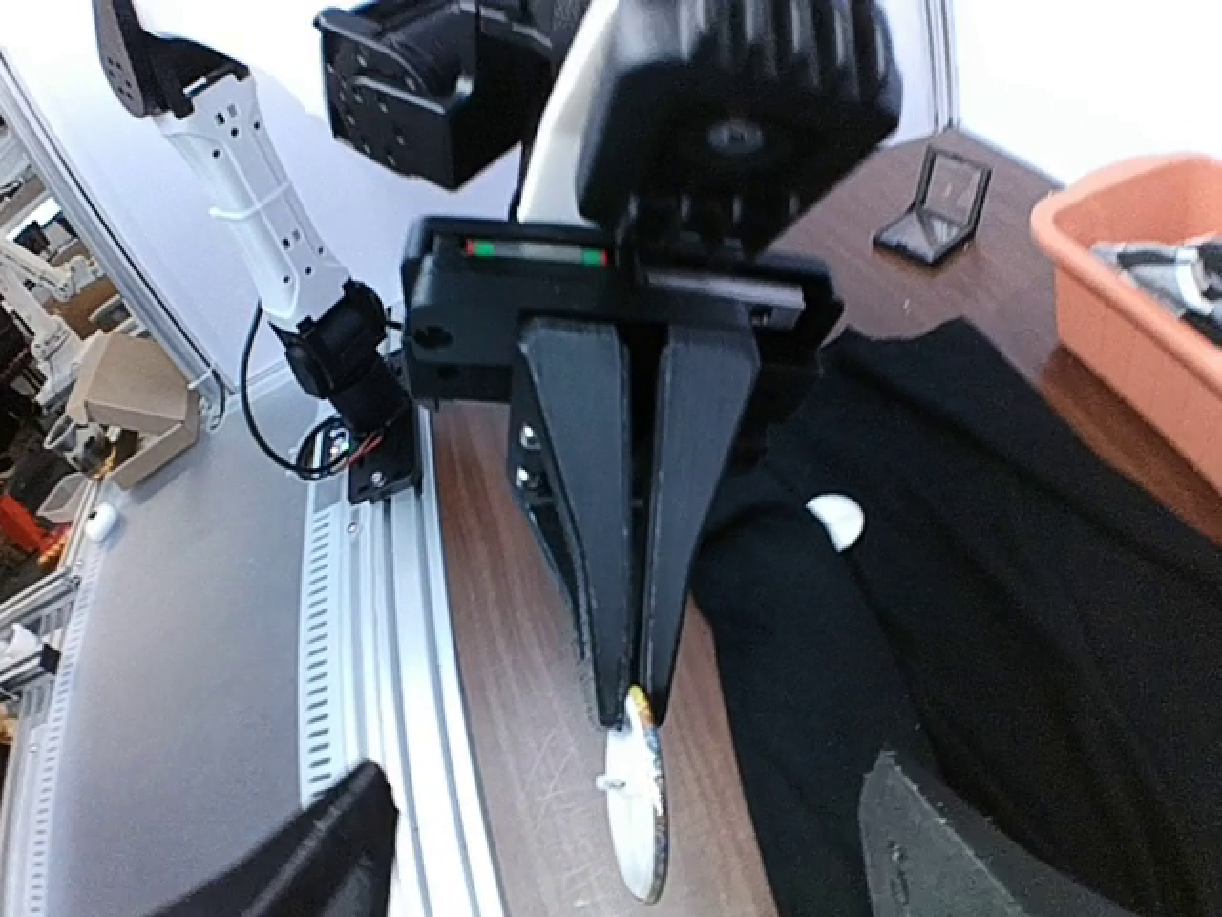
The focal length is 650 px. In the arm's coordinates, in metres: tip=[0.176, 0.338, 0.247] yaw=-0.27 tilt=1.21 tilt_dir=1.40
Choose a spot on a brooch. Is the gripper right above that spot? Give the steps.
Brooch: pixel (634, 816)
Where the gripper would land: (641, 810)
Error right in the picture ≈ -0.003 m
Error up in the picture ≈ 0.000 m
Picture right, in the arm's axes = (cos(yaw), sin(yaw)) = (cos(-0.27), sin(-0.27)) = (0.964, -0.267)
Picture up, in the arm's axes = (-sin(yaw), cos(yaw)) = (0.267, 0.964)
Move = error right * picture right + error up * picture up = -0.003 * (0.964, -0.267) + 0.000 * (0.267, 0.964) = (-0.003, 0.001) m
Target = tip + move = (0.176, 0.338) + (-0.003, 0.001) = (0.173, 0.339) m
Distance to move = sqrt((-0.003)^2 + 0.001^2) = 0.003 m
Lined up (within 0.02 m)? 0.003 < 0.02, so yes
